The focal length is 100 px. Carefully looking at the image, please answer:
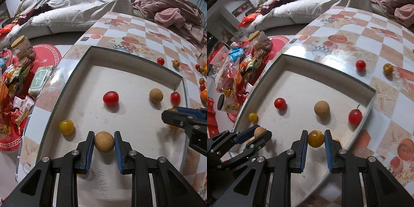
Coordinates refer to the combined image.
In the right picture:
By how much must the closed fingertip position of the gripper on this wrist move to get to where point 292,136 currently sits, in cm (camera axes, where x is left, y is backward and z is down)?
(3.9, -3.7, 1.4)

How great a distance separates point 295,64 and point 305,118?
0.123m

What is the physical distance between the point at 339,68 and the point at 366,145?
0.155 metres

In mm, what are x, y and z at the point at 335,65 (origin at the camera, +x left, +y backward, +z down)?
(-51, -189, -81)

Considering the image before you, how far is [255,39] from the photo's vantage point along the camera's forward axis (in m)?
0.481

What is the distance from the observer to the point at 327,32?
0.231 metres

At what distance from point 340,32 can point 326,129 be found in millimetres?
260

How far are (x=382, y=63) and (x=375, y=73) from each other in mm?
37

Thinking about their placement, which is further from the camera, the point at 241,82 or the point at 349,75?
the point at 241,82

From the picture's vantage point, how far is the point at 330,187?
123mm

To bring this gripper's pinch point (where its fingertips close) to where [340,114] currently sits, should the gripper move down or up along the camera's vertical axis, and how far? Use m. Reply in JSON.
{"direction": "up", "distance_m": 0.025}

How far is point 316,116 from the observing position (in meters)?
0.164

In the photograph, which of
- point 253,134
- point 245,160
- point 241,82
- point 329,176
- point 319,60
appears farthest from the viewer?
point 241,82

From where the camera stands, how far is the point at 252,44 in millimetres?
510

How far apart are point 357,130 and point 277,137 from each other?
14.1 cm

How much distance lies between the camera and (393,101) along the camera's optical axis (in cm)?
13.3

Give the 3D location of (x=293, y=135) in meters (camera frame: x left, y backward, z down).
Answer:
(0.031, -0.165, 0.055)

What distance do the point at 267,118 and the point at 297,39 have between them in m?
0.242

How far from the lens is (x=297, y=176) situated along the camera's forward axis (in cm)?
13.9

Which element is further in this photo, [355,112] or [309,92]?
[309,92]

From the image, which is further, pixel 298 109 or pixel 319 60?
pixel 319 60

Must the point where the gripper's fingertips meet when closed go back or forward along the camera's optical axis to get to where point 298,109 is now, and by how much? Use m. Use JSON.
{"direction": "forward", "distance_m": 0.050}

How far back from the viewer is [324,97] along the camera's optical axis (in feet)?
0.564

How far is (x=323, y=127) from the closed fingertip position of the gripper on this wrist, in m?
0.032

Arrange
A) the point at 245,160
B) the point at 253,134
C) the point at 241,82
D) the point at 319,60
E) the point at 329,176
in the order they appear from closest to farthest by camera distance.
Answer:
the point at 245,160
the point at 329,176
the point at 253,134
the point at 319,60
the point at 241,82

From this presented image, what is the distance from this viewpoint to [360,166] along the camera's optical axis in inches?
2.38

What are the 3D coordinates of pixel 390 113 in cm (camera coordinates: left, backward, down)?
(-14.1, -12.9, 1.5)
